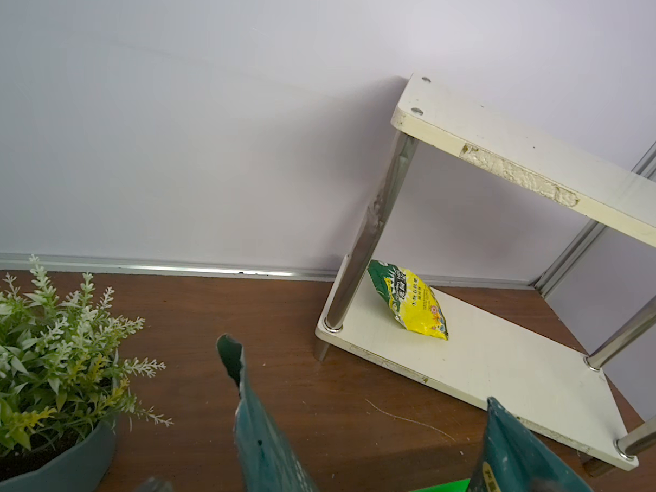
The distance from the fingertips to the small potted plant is 25.3 cm.
